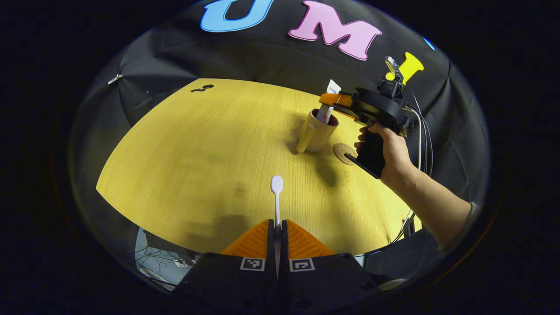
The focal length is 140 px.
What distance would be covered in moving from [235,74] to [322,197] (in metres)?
0.697

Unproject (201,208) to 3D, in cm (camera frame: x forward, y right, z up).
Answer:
(21.4, -14.1, -10.0)

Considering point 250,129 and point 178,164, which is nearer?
point 178,164

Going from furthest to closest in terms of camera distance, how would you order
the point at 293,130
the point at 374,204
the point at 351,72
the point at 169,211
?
the point at 351,72
the point at 293,130
the point at 374,204
the point at 169,211

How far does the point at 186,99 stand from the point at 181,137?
0.244m

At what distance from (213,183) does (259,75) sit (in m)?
0.596

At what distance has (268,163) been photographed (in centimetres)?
31.2

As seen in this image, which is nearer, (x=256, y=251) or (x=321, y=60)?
(x=256, y=251)

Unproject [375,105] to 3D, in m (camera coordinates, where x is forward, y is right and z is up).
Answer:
(0.153, 0.140, 0.091)

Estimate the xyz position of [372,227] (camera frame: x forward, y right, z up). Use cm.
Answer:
(25.5, 23.2, -18.9)

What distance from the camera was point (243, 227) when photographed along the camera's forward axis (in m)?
0.214

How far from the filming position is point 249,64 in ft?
1.585

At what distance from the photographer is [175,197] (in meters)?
0.210

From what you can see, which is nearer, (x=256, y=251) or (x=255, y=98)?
(x=256, y=251)

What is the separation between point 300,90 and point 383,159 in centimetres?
58.3

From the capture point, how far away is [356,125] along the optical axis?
53.9cm

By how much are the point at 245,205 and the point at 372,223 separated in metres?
0.311

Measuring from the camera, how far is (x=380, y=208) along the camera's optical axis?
295 millimetres

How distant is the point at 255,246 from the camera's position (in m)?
0.083

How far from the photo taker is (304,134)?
0.299 m

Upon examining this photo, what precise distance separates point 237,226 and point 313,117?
0.967ft

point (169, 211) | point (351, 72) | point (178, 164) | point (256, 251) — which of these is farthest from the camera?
point (351, 72)

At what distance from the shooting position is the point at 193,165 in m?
0.263
